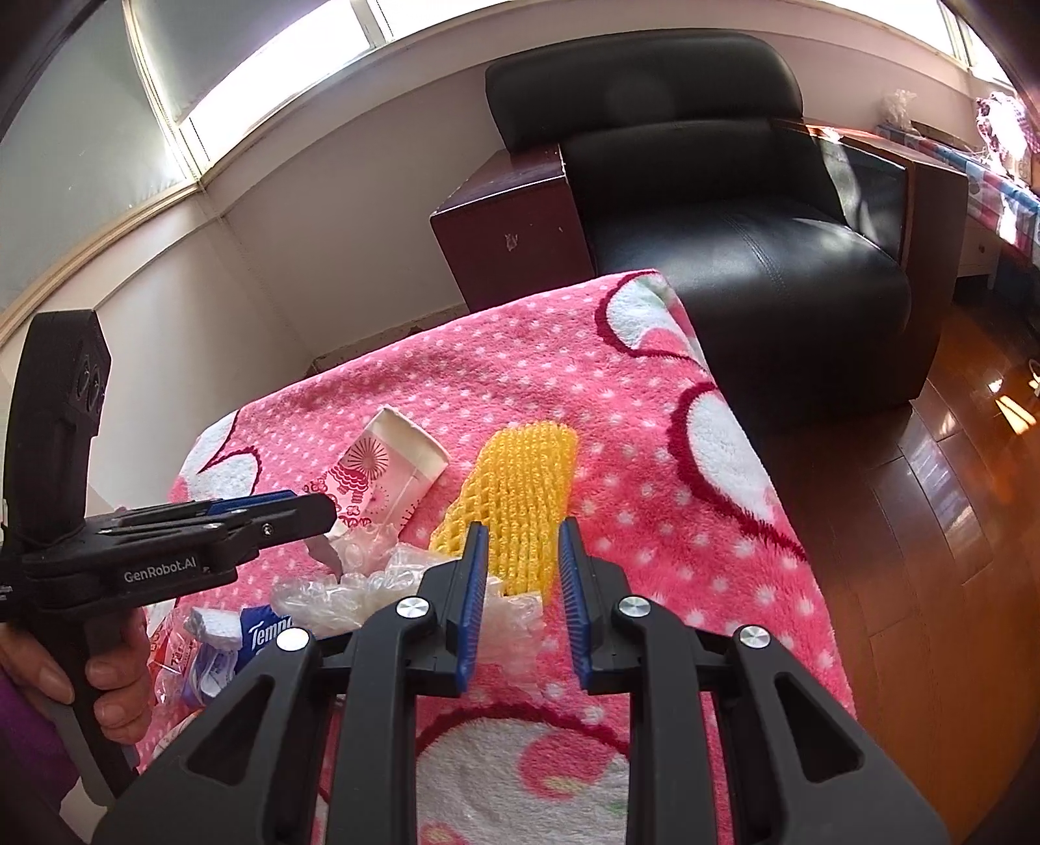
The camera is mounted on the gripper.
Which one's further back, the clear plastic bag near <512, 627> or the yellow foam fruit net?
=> Probably the yellow foam fruit net.
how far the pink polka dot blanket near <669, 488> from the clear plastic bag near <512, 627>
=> They're about 8.6cm apart.
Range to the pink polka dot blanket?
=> 16.0cm.
